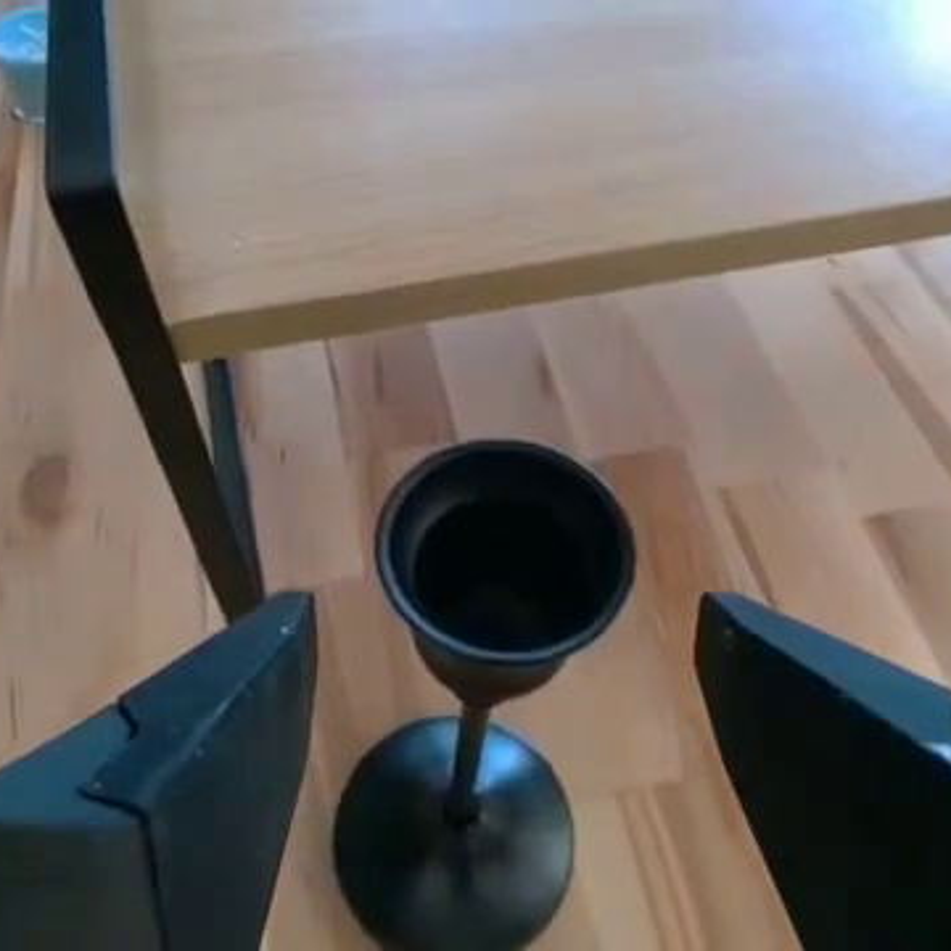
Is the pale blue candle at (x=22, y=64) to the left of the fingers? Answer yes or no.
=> yes
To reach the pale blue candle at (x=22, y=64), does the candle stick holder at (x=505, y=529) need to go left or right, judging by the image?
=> left
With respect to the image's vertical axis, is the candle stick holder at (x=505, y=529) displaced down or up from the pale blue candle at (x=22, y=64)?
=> down
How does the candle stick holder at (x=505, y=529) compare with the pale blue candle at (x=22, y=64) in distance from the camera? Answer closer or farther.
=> closer
